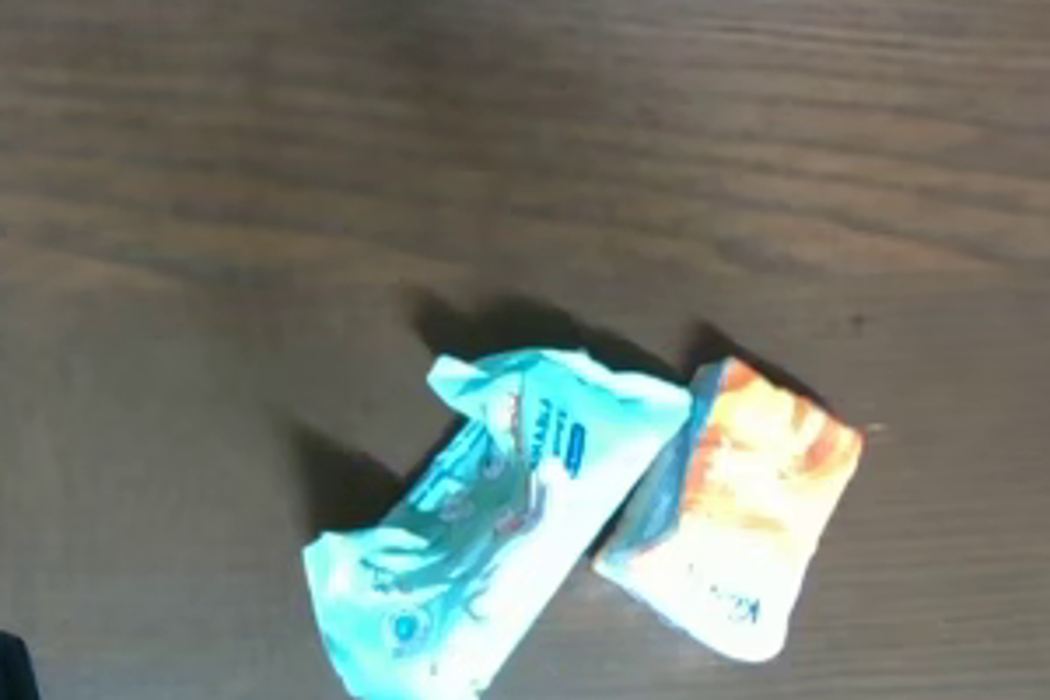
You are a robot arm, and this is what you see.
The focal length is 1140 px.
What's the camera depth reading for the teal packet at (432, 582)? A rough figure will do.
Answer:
approximately 0.30 m
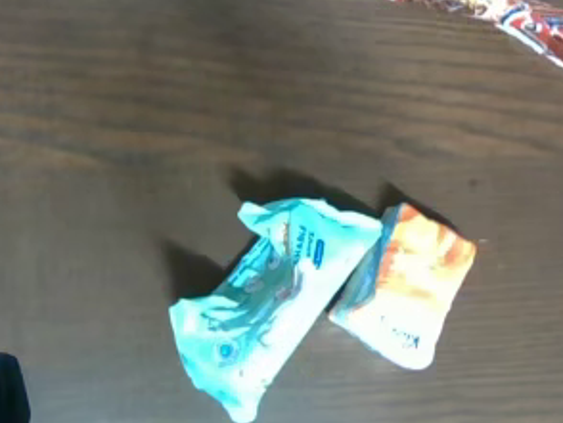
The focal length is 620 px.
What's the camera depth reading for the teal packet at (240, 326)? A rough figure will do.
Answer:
approximately 0.30 m
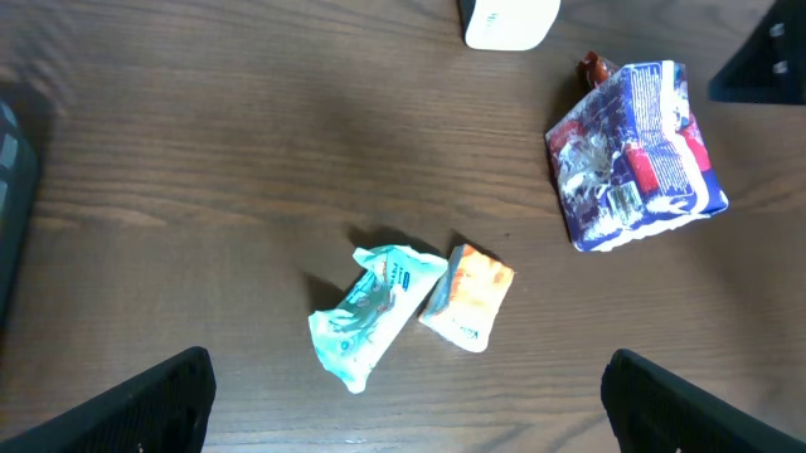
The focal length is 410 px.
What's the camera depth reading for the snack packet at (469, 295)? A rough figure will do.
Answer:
approximately 0.32 m
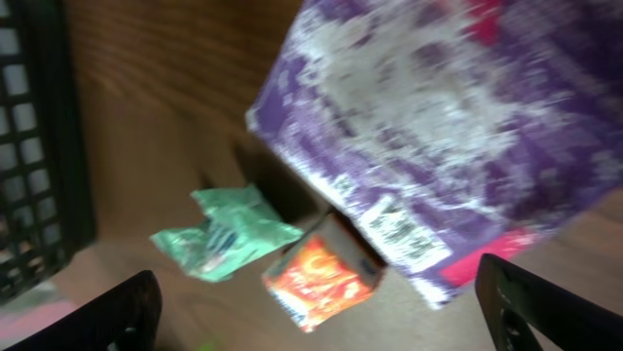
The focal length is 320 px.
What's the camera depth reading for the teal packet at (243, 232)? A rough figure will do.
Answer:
approximately 0.21 m
